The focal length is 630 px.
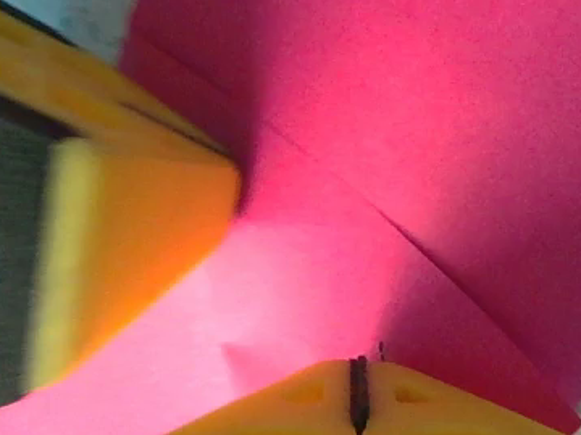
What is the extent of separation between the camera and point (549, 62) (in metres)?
0.076

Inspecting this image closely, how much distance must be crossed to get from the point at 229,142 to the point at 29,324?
0.143ft

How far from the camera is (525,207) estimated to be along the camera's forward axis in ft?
0.274

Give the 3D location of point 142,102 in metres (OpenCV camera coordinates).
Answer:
(-0.024, -0.019, 0.103)

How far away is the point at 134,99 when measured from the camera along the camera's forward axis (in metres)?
0.102

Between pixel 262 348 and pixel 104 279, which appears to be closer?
pixel 104 279

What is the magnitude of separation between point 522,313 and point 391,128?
0.032m

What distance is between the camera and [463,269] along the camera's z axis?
92 mm

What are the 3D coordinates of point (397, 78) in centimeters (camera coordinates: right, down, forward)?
(1.5, -2.0, 8.8)

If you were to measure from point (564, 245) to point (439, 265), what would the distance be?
0.019 meters

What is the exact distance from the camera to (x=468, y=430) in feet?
0.234

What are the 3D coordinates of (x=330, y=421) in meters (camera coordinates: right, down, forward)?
(0.005, 0.023, 0.074)

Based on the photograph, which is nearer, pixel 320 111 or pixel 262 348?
pixel 320 111

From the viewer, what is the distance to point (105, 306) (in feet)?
0.285

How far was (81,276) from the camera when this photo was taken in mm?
80

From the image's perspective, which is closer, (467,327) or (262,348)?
(467,327)

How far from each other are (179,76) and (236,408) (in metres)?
0.058

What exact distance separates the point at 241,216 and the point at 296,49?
32mm

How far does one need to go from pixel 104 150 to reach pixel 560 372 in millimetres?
68

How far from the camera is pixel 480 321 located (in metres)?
0.092

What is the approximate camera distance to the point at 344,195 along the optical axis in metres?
0.099
